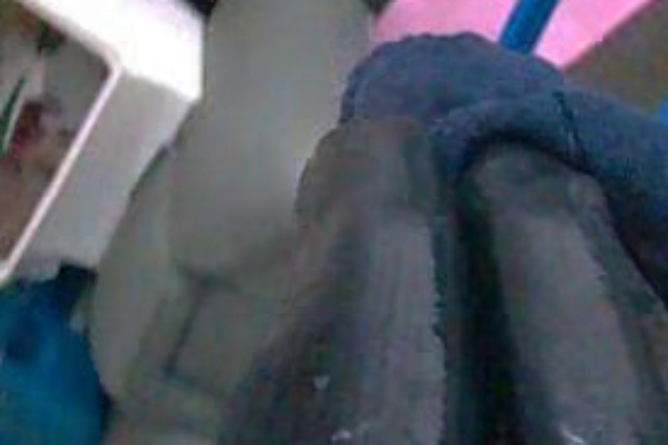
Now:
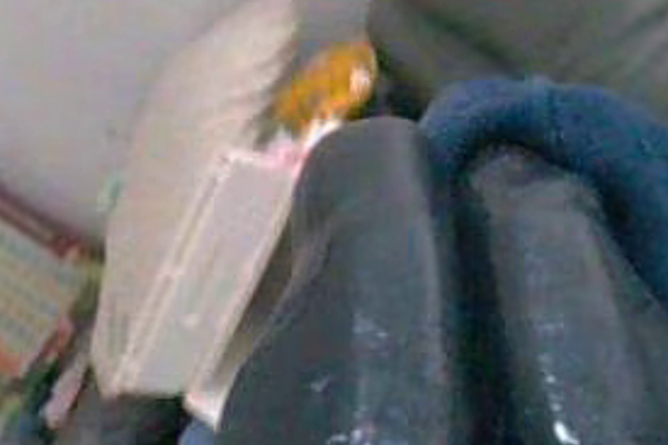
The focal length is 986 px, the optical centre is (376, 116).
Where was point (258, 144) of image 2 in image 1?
out of view
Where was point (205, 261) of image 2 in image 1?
out of view
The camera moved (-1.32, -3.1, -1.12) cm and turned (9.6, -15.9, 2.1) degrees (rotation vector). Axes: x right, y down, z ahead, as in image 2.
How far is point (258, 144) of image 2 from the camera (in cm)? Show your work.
In image 1: out of view, so can't triangulate
Depth by eye ≈ 144.3 cm
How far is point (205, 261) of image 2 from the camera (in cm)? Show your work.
In image 1: out of view, so can't triangulate
Depth by eye ≈ 113.9 cm
